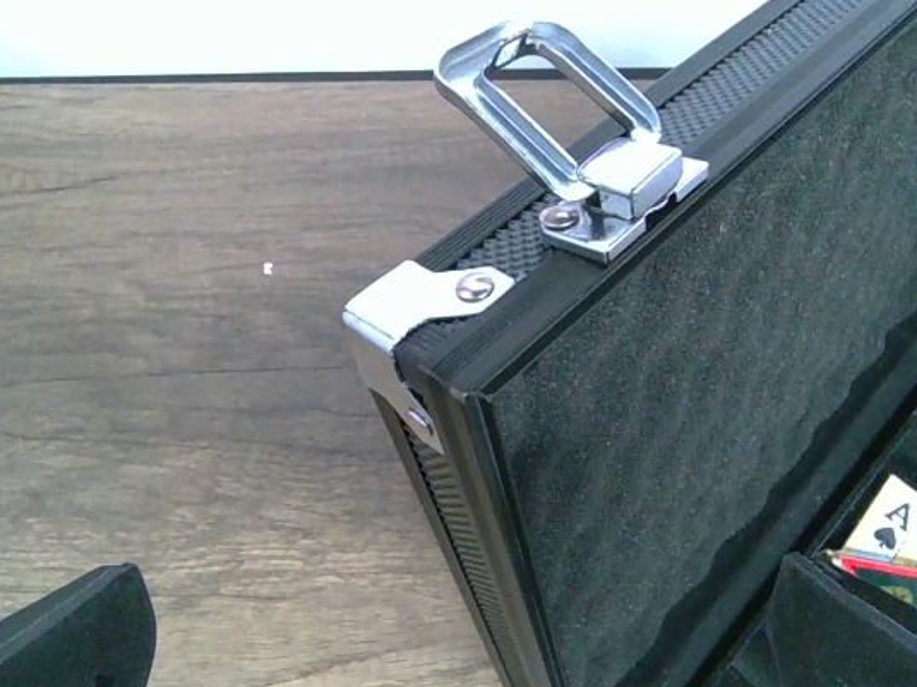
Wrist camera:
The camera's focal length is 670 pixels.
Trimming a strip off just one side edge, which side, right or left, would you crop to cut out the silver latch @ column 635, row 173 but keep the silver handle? right
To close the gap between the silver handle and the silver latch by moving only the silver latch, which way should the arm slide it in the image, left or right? left
